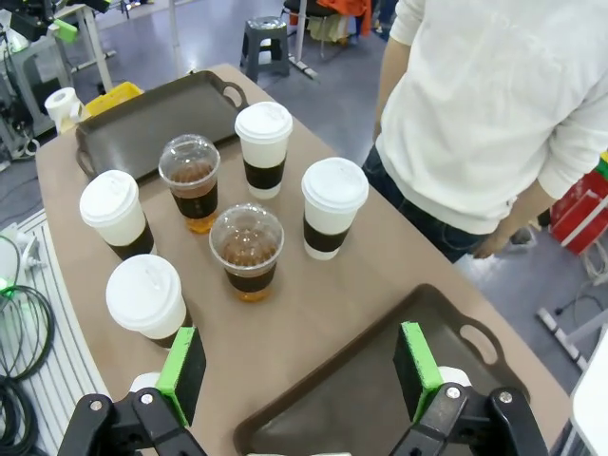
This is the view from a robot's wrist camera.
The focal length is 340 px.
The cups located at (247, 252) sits 39.9 cm from the camera.
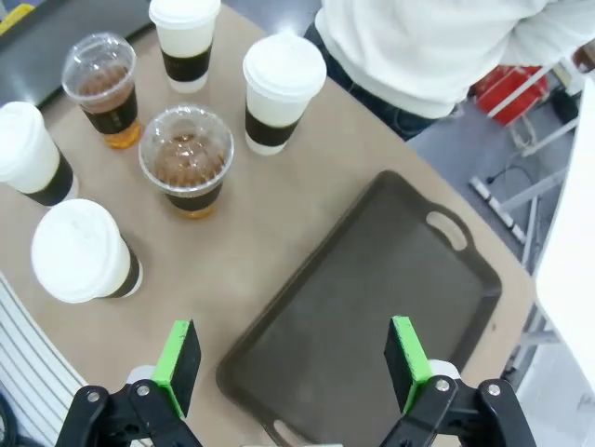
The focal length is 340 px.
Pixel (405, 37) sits 44.7 cm from the camera.
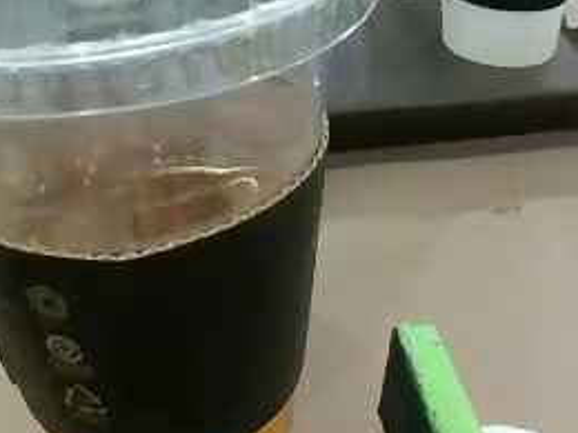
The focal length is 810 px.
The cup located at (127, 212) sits 11.4 cm from the camera.
